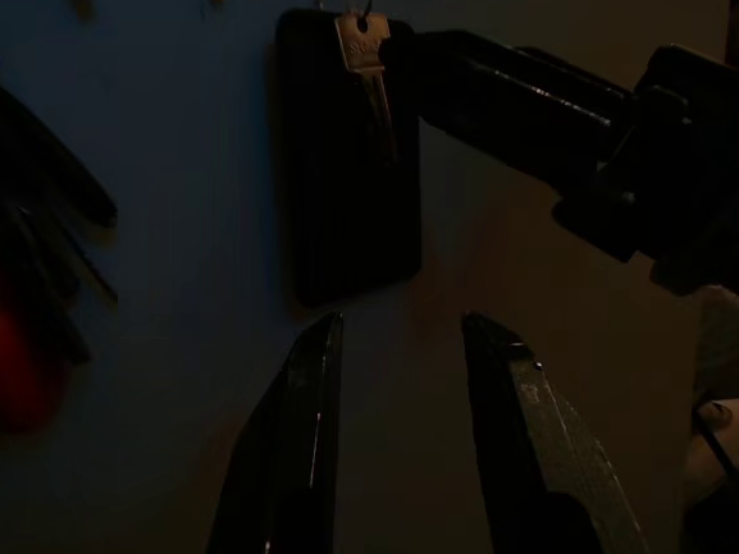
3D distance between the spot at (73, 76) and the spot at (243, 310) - 96 mm
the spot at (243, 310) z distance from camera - 197 mm
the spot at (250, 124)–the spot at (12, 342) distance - 102 mm
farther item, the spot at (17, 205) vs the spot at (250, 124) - The spot at (250, 124)
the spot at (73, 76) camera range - 146 mm
